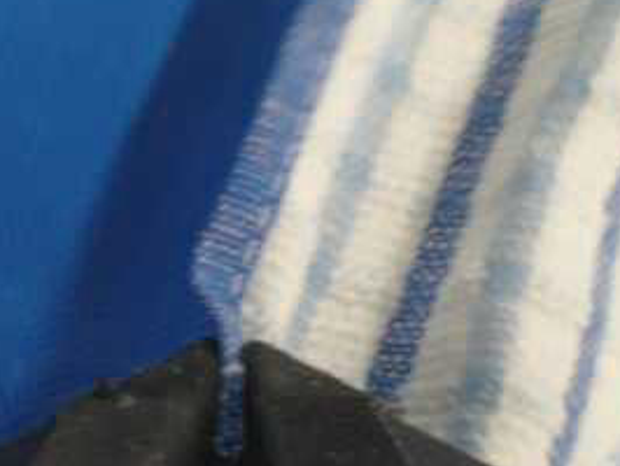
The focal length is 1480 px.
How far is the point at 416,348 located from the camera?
0.599ft

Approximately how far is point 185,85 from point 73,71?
15 millimetres

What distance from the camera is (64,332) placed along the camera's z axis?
182 mm

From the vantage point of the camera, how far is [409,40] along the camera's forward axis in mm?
195

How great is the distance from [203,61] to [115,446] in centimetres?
8.4

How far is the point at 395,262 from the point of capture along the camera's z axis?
187mm

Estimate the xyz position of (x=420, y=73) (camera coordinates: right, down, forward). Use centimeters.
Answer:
(1.4, -2.1, 19.4)

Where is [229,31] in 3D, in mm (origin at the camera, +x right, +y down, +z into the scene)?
(-10, -26, 194)

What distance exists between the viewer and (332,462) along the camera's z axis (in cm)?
11.5

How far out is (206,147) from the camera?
19.0 cm

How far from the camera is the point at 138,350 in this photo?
0.182 metres

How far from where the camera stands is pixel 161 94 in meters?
0.192

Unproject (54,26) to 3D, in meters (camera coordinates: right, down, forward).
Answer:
(-0.033, -0.027, 0.193)

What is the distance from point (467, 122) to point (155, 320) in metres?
0.048

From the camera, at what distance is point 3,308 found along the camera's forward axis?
0.182 m

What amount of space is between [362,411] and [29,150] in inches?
2.96
